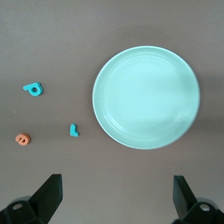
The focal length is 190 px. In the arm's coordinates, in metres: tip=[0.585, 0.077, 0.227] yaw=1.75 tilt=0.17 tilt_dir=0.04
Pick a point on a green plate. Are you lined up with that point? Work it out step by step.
Green plate: at (145, 97)
Where the gripper would land: (128, 108)
Offset right in the image ≈ 0.035 m
Offset up in the image ≈ 0.023 m
Image right, in the arm's axes = (cos(yaw), sin(yaw)) = (cos(1.75), sin(1.75)) = (-0.178, 0.984)
Image up, in the arm's axes = (-sin(yaw), cos(yaw)) = (-0.984, -0.178)
Move = offset right · image right + offset up · image up = 0.035 · (-0.178, 0.984) + 0.023 · (-0.984, -0.178) = (-0.029, 0.030) m
New position = tip + move = (0.585, 0.077) + (-0.029, 0.030) = (0.556, 0.107) m
Distance to move = √((-0.029)² + 0.030²) = 0.042 m
Lined up (within 0.02 m)? 0.042 ≥ 0.02, so no
